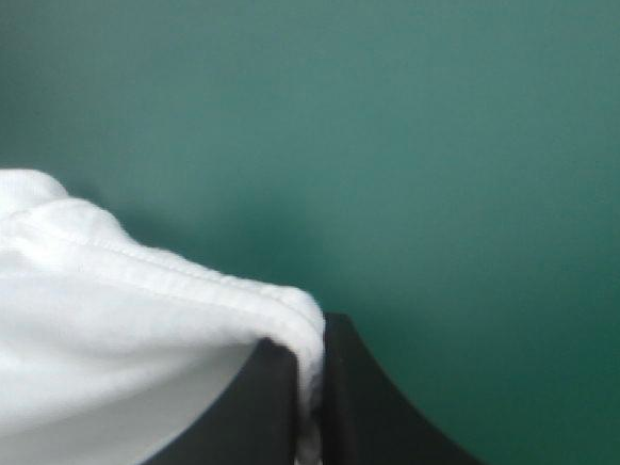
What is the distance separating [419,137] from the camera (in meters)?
0.195

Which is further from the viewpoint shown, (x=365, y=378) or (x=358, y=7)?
(x=358, y=7)

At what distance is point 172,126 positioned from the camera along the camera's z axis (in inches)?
7.44

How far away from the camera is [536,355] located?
19.8 cm

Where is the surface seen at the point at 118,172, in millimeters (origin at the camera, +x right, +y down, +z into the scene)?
(-69, -22, 188)

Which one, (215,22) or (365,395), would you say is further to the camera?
(215,22)

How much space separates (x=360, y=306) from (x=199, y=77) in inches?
4.02

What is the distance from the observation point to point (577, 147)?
199mm

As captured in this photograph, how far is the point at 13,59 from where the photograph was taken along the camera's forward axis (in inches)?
7.29

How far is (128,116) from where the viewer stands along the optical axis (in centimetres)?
18.8

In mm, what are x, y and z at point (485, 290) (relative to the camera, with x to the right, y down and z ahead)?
(65, 21, 197)

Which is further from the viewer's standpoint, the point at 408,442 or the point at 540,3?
the point at 540,3

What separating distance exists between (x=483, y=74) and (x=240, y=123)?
9.2 cm

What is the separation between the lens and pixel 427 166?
195 millimetres

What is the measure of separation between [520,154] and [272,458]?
165 mm

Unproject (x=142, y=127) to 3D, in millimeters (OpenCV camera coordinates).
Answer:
(-60, -38, 188)

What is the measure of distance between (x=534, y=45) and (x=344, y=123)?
0.077 metres

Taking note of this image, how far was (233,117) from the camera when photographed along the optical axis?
19.0cm

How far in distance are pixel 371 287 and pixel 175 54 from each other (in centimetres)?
11.1

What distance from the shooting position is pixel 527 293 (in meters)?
0.198

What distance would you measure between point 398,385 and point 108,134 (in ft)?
0.455
